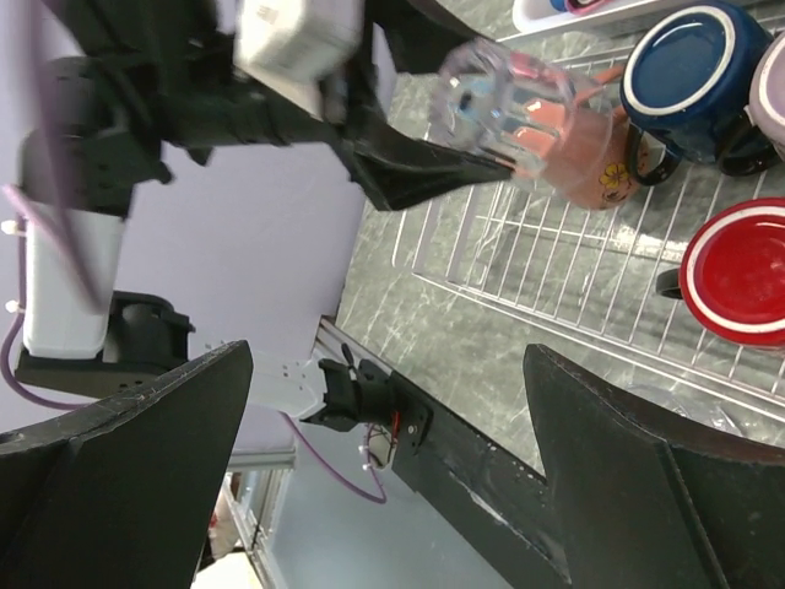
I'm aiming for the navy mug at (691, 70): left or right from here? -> Right
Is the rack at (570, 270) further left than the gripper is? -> No
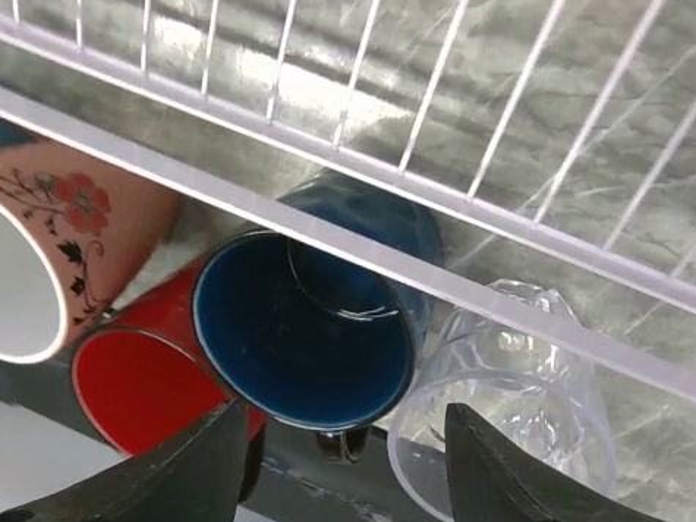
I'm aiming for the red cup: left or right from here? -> Left
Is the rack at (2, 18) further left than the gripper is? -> Yes
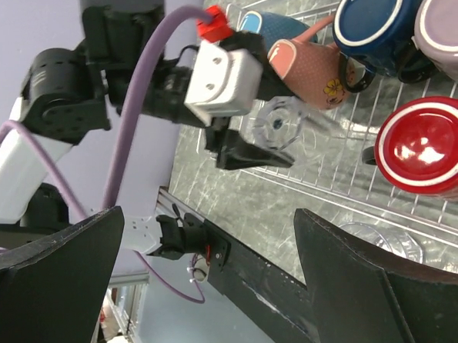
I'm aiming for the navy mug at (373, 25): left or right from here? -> Right
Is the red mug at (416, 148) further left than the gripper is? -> No
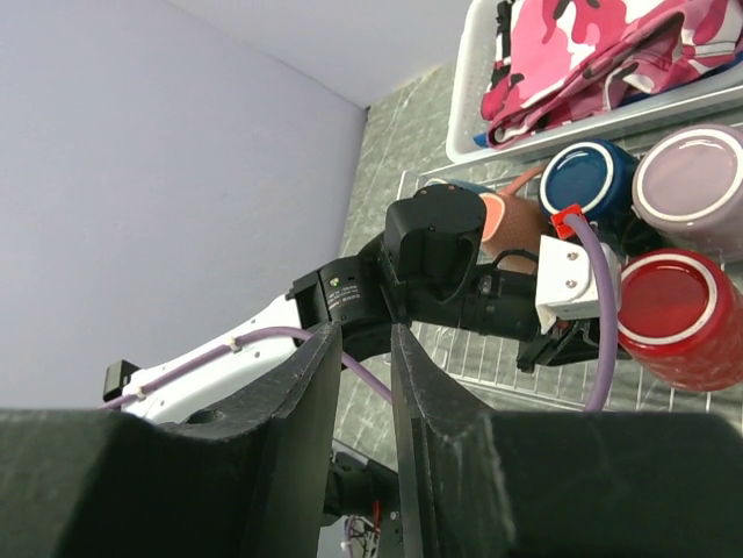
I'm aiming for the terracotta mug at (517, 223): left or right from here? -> Right
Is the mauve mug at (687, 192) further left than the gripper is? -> No
